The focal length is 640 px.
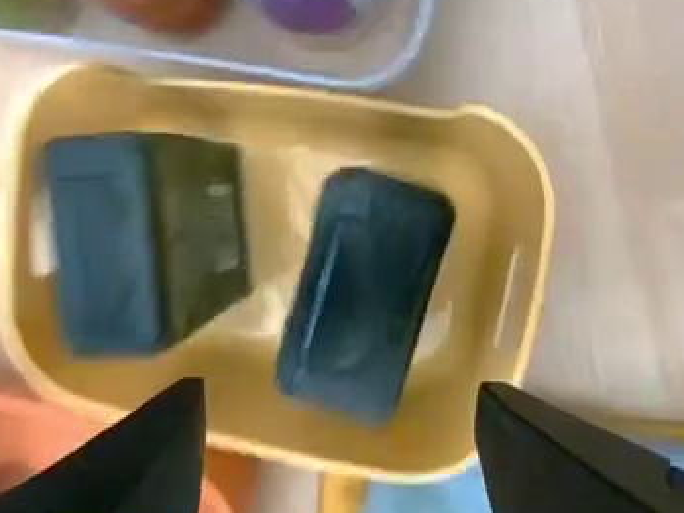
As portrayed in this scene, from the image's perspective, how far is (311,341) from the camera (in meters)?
0.146

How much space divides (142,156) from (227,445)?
8.5 centimetres

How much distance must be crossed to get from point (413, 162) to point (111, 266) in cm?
10.9

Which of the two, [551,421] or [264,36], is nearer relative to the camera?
[551,421]

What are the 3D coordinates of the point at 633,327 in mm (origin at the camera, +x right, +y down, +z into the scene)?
(96, 24, 221)

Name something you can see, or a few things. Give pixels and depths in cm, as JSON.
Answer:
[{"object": "small pale-yellow plastic bin", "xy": [508, 158], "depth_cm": 17.5}]

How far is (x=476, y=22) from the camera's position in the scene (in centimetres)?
21.5

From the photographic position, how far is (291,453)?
176 mm

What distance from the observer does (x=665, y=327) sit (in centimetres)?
22.0

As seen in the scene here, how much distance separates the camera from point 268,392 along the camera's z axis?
20.8cm

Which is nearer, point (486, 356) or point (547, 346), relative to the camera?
point (486, 356)

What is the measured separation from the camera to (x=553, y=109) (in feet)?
0.707

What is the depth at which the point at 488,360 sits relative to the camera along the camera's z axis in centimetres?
19.0

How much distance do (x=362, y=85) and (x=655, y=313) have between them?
0.122 metres

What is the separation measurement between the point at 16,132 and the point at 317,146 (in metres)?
0.095

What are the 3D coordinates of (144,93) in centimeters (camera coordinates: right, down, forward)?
(-6.2, -5.1, 19.7)

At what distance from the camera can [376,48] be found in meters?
0.219

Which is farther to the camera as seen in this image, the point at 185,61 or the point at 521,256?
the point at 185,61
